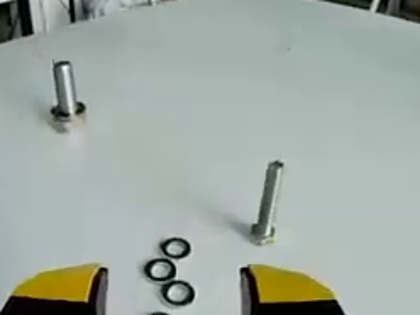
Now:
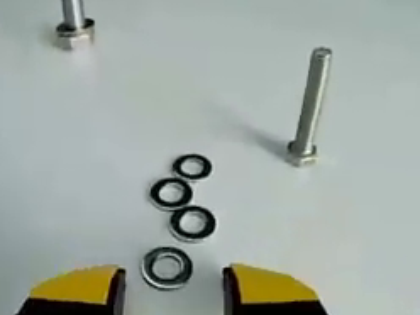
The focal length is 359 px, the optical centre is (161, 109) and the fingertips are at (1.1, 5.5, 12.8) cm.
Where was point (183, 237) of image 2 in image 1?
[170, 304]
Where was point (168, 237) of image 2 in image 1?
[159, 305]
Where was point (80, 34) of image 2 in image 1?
[73, 120]
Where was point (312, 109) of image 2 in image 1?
[270, 201]
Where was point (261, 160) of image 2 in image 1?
[231, 241]
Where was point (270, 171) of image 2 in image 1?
[238, 250]
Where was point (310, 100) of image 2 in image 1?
[268, 196]
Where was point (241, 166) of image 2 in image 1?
[215, 247]
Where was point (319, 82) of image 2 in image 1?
[273, 186]
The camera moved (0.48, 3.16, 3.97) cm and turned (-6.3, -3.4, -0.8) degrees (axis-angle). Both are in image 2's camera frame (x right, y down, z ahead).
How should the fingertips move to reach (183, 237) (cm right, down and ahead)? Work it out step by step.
Match in image 1: (170, 304)
Lens distortion: too large to triangulate
Depth ≈ 13.2 cm
Right of the camera ≈ 0.8 cm
Down from the camera ≈ 5.0 cm
Offset = (right, down, depth) − fingertips = (0.8, 5.0, 13.2) − (1.1, 5.5, 12.8) = (-0.3, -0.5, 0.4) cm
Is that point where the fingertips would close? yes
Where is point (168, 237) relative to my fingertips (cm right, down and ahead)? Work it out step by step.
Match in image 1: (159, 305)
Lens distortion: too large to triangulate
Depth ≈ 13.4 cm
Right of the camera ≈ 0.3 cm
Down from the camera ≈ 5.0 cm
Offset = (right, down, depth) − fingertips = (0.3, 5.0, 13.4) − (1.1, 5.5, 12.8) = (-0.8, -0.5, 0.6) cm
Is that point where the fingertips would close? maybe
